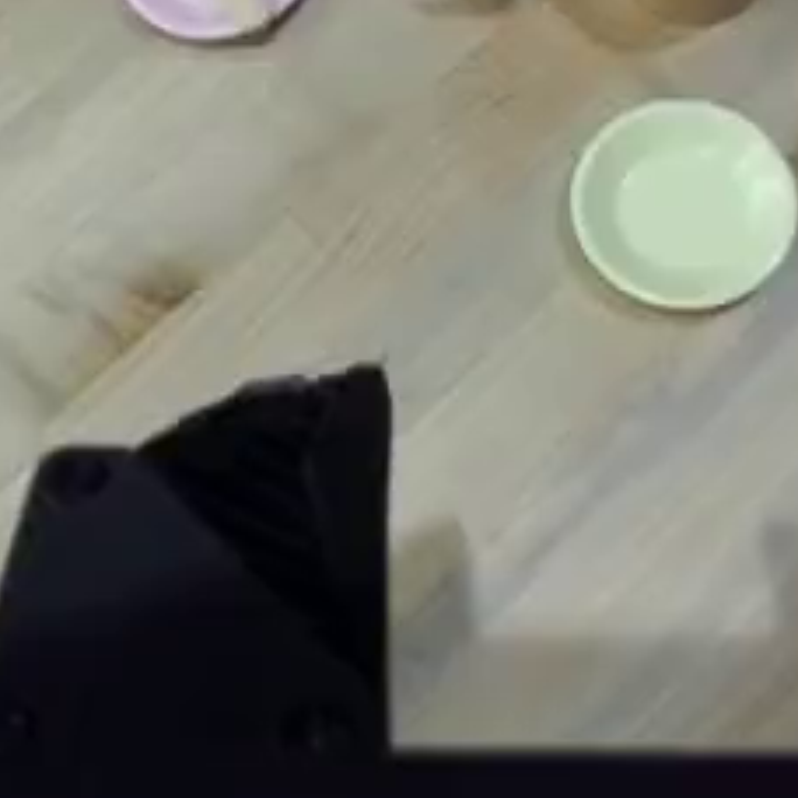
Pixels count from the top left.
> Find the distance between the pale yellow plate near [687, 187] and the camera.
~461 mm
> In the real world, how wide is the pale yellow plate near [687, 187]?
~79 mm
